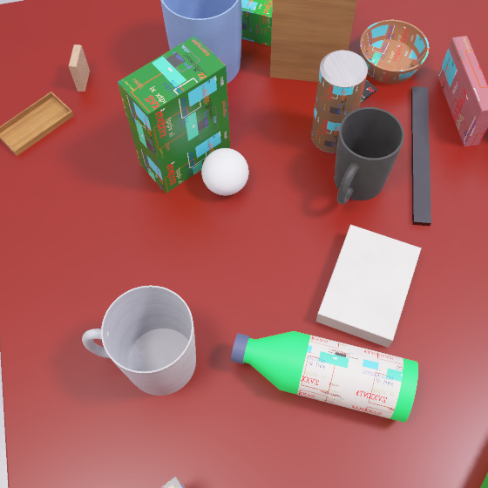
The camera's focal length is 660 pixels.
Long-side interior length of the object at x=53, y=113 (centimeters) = 8.8
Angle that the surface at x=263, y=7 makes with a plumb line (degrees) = 90
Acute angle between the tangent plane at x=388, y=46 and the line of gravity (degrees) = 90
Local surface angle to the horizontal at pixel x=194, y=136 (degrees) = 90
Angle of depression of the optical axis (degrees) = 63
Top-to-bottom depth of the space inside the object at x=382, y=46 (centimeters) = 2.8
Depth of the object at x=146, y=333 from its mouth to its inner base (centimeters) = 10.5
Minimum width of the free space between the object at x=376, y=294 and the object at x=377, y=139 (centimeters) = 2.6
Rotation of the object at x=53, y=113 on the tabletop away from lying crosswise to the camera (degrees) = 44
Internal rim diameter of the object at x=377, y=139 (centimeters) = 6.7
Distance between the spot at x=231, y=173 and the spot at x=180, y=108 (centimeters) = 10.4
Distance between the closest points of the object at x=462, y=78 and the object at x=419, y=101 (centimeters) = 2.1
